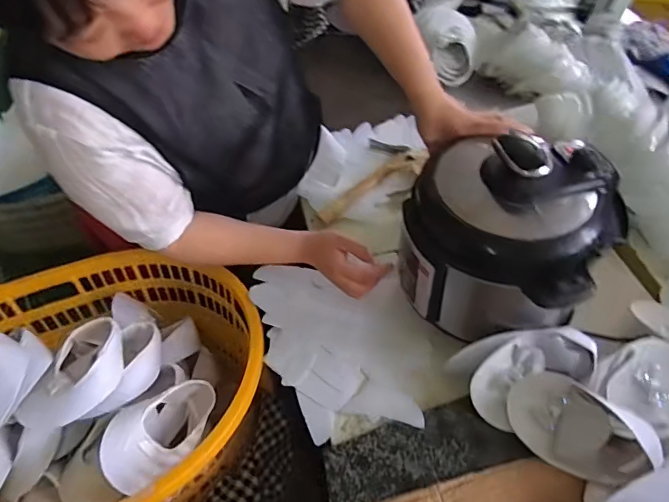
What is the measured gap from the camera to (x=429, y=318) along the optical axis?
26.57 inches

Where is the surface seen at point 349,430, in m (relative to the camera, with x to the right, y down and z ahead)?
(0.021, 0.240, 0.640)

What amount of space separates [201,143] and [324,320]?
12.27 inches

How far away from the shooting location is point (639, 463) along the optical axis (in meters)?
0.518

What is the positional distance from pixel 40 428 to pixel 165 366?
0.174 metres

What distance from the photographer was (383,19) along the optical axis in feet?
2.186

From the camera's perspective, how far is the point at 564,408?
0.587m

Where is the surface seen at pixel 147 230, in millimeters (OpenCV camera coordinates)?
(-255, -29, 672)

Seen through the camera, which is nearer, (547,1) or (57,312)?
(57,312)

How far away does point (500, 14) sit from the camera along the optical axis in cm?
130.4

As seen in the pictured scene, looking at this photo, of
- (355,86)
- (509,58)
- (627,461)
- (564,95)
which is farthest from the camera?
(355,86)

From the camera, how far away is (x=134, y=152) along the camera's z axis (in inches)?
22.88

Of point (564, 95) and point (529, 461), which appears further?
point (564, 95)

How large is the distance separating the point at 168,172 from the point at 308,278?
275mm

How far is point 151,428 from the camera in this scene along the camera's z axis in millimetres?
714

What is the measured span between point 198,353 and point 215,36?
526 mm

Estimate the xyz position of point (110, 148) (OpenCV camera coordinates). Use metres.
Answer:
(-0.255, -0.117, 0.563)

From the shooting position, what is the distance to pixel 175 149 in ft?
2.078

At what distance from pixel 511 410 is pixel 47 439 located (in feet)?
2.087

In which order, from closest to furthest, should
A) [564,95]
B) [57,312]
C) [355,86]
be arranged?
[564,95] → [57,312] → [355,86]

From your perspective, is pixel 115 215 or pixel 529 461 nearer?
pixel 529 461

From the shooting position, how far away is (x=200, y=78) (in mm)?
602

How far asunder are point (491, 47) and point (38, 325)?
104.2 cm
